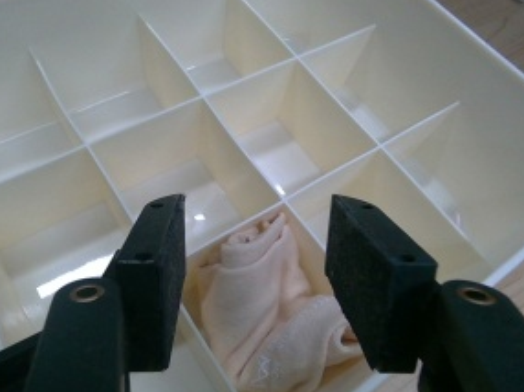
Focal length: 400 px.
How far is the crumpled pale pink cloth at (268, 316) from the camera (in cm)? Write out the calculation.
Real size: about 5.7 cm
Edge pixels: (224, 245), (314, 389)
Size in the image = sqrt((314 - 224)^2 + (389 - 245)^2) = 170 px
Depth = focal length * real size / size in the image = 400 * 5.7 / 170 = 13.4 cm
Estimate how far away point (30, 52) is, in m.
0.198
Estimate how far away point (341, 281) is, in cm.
9.3
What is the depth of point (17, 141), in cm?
22.7
